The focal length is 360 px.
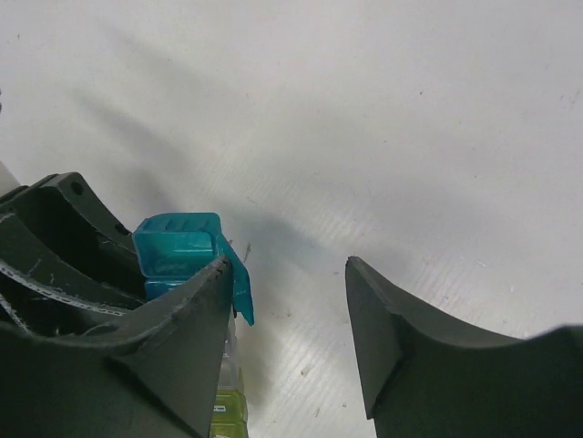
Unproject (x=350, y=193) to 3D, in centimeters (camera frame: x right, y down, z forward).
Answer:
(4.2, -2.0, 26.0)

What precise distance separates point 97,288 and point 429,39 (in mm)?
265

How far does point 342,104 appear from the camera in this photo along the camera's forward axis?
0.869 feet

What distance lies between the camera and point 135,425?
64 mm

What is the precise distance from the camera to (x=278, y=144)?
27.5 centimetres

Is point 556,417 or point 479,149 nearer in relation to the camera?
point 556,417

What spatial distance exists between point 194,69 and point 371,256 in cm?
21.1

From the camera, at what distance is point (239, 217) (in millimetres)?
280

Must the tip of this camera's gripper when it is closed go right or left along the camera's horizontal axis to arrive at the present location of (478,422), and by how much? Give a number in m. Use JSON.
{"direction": "right", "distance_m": 0.029}

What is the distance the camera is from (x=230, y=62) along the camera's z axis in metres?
0.29

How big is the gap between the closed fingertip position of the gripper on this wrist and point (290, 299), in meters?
0.12

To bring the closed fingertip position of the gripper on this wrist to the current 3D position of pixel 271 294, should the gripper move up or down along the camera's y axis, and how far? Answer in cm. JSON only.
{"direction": "down", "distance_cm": 3.7}

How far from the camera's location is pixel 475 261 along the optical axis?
0.776ft

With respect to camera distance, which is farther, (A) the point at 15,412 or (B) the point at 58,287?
(B) the point at 58,287

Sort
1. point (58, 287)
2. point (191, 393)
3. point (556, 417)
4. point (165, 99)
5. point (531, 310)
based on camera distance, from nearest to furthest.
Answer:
point (556, 417) < point (191, 393) < point (58, 287) < point (531, 310) < point (165, 99)

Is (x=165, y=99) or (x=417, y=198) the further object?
(x=165, y=99)

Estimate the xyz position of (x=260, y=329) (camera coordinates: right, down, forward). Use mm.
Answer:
(-24, 82, 270)

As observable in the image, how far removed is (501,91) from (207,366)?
252 millimetres

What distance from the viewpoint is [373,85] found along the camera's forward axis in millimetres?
260

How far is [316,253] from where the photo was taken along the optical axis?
263mm

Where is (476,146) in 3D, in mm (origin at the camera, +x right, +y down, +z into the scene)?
(126, -51, 241)

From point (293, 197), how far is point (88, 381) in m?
0.23

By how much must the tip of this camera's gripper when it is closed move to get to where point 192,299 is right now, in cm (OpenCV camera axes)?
(-2.5, 0.3, -5.5)

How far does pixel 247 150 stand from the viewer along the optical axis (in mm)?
281

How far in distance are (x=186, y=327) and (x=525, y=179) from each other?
239 millimetres

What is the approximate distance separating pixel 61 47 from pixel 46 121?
72 millimetres

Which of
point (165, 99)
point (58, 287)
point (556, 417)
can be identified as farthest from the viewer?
point (165, 99)
